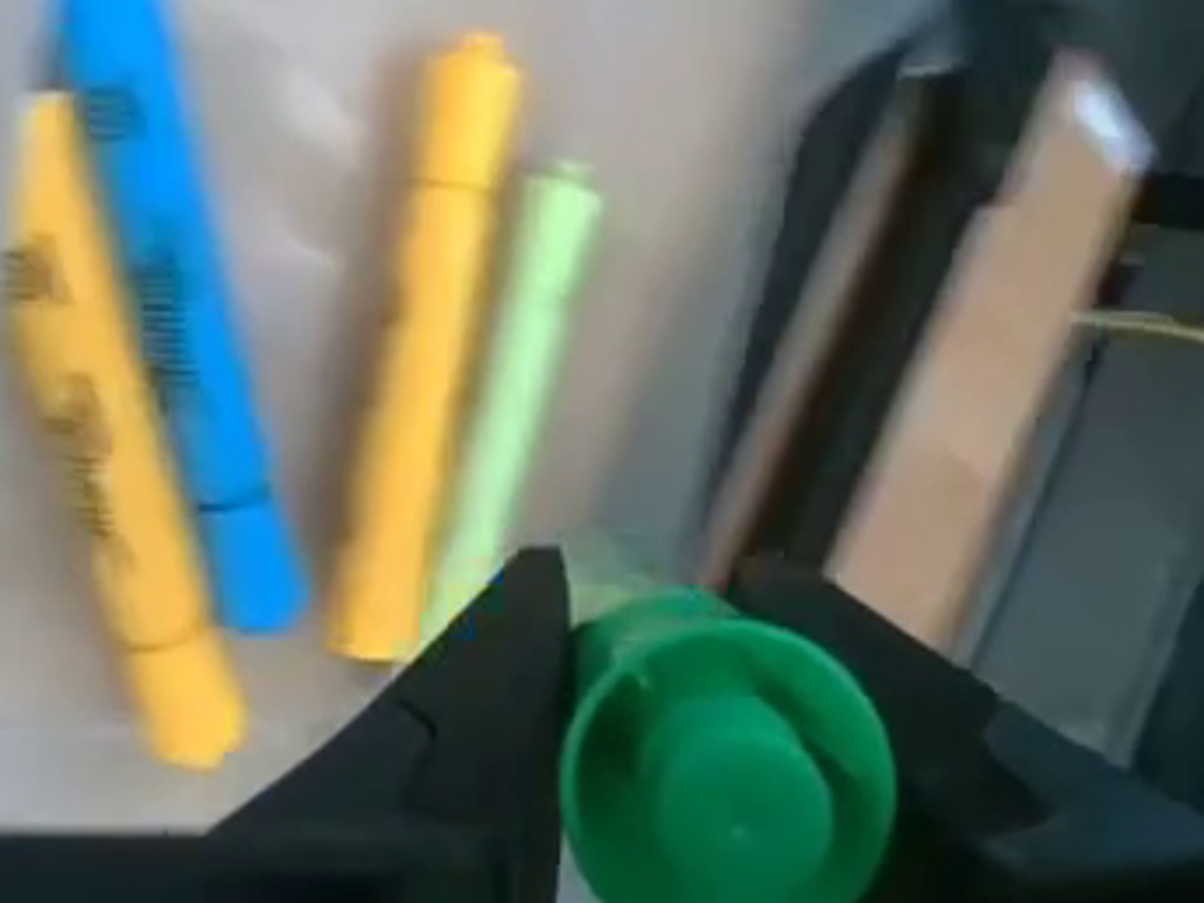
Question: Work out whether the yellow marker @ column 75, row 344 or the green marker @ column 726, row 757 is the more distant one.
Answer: the yellow marker

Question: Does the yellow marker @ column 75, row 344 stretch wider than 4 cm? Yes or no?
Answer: no

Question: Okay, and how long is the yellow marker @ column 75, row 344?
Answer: around 10.9 cm

